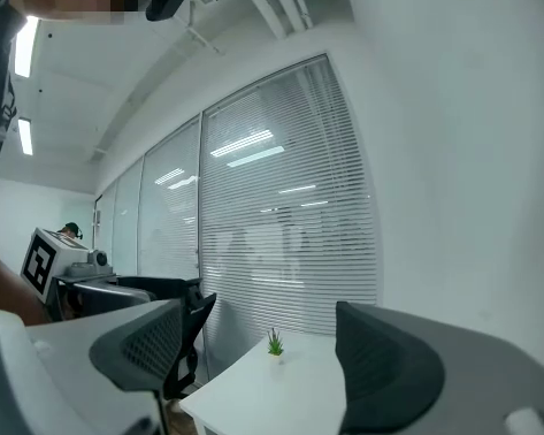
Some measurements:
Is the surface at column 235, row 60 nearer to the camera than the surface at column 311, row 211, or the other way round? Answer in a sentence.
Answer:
Of the surface at column 311, row 211 and the surface at column 235, row 60, the lower depth value goes to the surface at column 311, row 211.
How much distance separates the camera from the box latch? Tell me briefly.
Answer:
I can't spot any box latch.
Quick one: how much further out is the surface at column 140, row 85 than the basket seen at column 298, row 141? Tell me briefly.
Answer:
I can't spot any basket.
